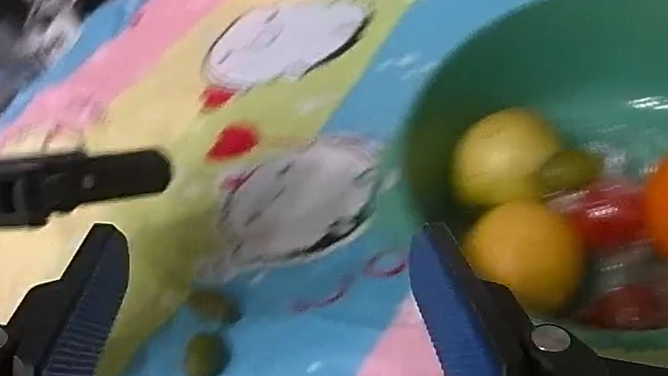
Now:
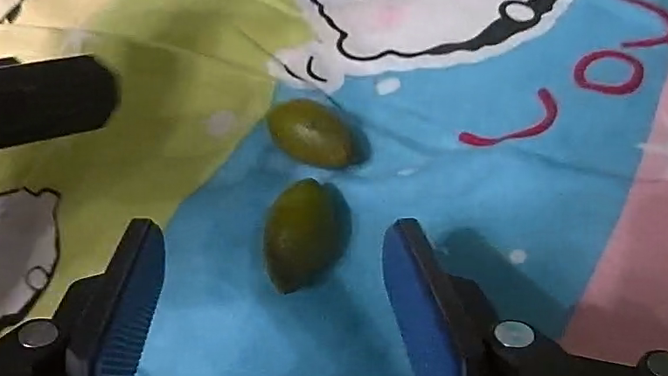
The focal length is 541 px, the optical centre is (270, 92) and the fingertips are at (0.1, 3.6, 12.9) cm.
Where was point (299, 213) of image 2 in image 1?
[200, 350]
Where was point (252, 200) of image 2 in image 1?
[179, 341]
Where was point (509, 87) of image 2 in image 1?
[325, 275]
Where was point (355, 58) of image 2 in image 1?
[242, 261]
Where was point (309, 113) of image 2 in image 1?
[211, 294]
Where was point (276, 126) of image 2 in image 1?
[193, 302]
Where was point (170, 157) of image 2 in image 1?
[137, 312]
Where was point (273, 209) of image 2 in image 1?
[187, 345]
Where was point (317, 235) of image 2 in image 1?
[209, 362]
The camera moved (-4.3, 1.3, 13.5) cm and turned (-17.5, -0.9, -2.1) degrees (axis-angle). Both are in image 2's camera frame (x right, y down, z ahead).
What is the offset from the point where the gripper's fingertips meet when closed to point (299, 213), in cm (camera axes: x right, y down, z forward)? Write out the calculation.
Match in image 1: (200, 350)
Lens distortion: too large to triangulate
Depth by eye ≈ 14.2 cm
Right of the camera = (x - centre x) × depth / focal length = (299 - 270) × 14.2 / 541 = 0.8 cm
Down from the camera = (y - centre y) × depth / focal length = (213 - 92) × 14.2 / 541 = 3.2 cm
Offset = (right, down, depth) - fingertips = (0.8, 3.2, 14.2) - (0.1, 3.6, 12.9) = (0.7, -0.4, 1.3) cm
Between the fingers? maybe
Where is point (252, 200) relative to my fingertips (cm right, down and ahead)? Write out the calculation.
Match in image 1: (179, 341)
Lens distortion: too large to triangulate
Depth by eye ≈ 16.5 cm
Right of the camera = (x - centre x) × depth / focal length = (252 - 270) × 16.5 / 541 = -0.5 cm
Down from the camera = (y - centre y) × depth / focal length = (200 - 92) × 16.5 / 541 = 3.3 cm
Offset = (right, down, depth) - fingertips = (-0.5, 3.3, 16.5) - (0.1, 3.6, 12.9) = (-0.6, -0.3, 3.6) cm
Between the fingers? no
